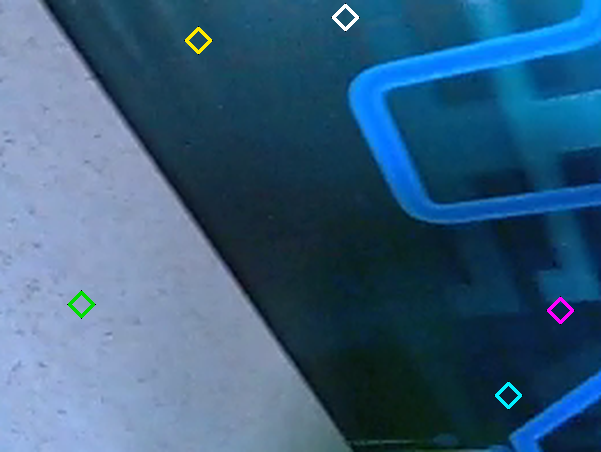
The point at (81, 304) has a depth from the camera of 49.8 cm.
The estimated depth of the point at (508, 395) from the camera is 71.3 cm.
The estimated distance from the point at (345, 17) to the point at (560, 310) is 26.9 cm.
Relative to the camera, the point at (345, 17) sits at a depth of 47.5 cm.
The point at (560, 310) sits 62.7 cm from the camera.
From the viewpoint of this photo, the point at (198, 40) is 50.2 cm away.
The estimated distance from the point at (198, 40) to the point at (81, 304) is 16.4 cm.
